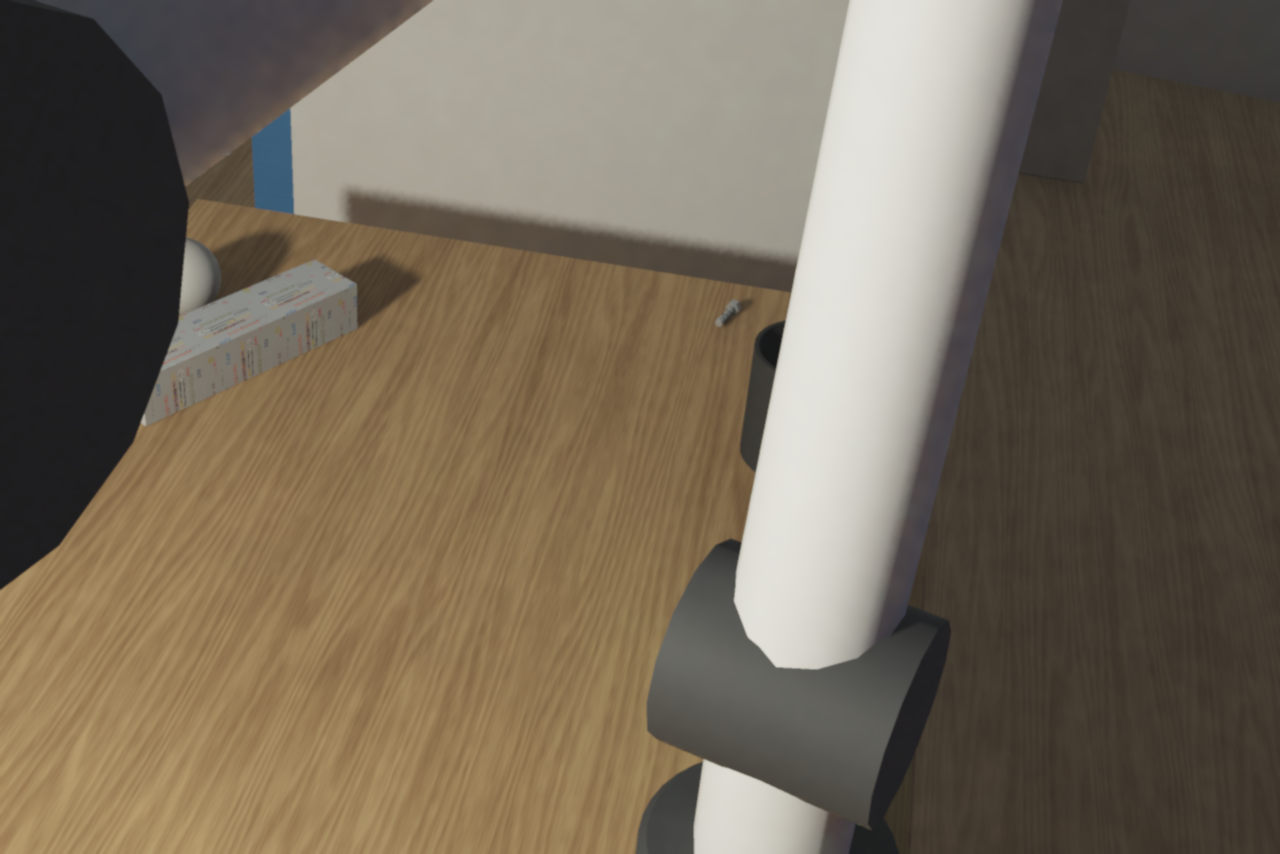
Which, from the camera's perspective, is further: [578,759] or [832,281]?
[578,759]

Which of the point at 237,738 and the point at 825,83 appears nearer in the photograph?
the point at 237,738

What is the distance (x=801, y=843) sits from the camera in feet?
2.660

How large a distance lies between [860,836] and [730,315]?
53.6cm

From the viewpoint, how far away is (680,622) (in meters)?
0.772

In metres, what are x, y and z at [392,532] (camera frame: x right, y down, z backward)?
(-0.153, 0.065, -1.091)

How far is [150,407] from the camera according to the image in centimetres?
115.4

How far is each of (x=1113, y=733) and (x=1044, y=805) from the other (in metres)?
0.145

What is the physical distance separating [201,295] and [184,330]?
6.5cm

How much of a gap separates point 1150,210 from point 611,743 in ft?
7.151

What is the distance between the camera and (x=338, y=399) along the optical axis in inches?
47.33

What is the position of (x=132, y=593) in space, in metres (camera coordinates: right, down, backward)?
(-0.295, 0.097, -1.026)

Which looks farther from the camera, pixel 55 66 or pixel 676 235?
pixel 676 235

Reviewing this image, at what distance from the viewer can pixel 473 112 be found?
5.298 feet

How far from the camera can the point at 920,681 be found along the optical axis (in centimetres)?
76.8

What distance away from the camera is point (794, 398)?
27.93 inches

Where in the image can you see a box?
[252,334]

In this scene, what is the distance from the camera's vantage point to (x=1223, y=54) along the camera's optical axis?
3289 mm
